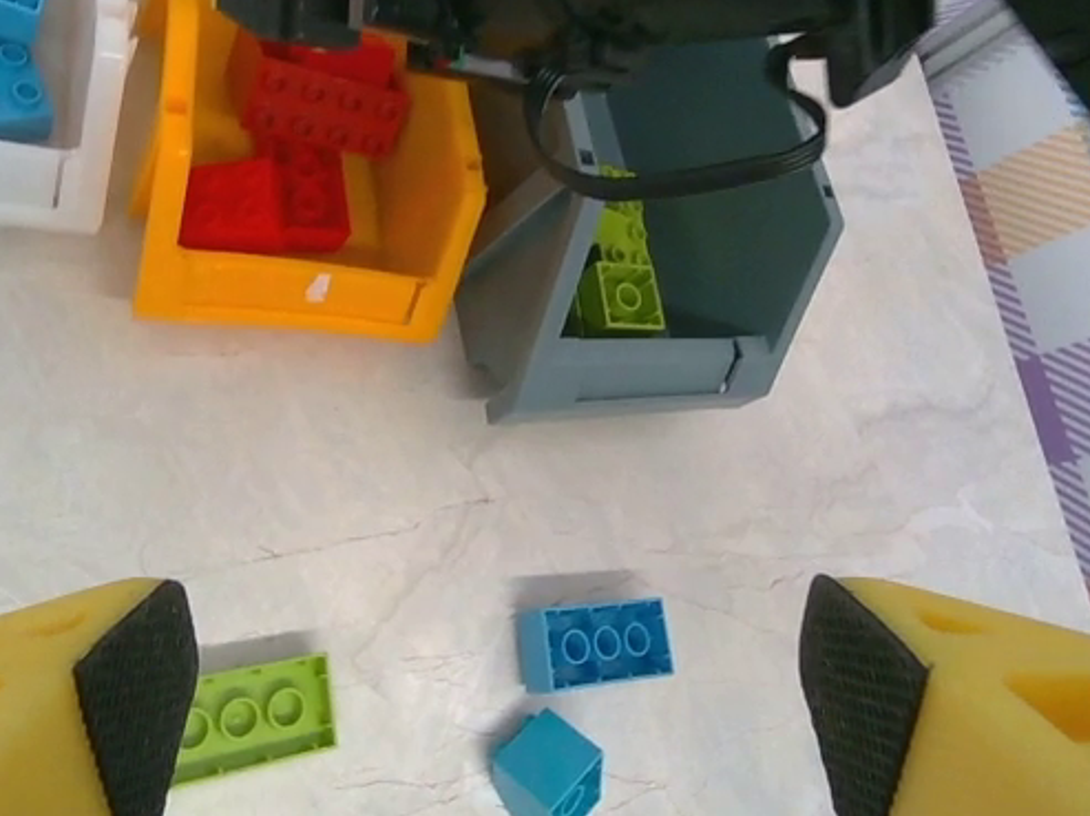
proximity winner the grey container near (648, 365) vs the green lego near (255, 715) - The green lego
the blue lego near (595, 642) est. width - 32 mm
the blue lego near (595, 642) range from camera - 353 mm
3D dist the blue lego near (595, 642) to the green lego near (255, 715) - 137 mm
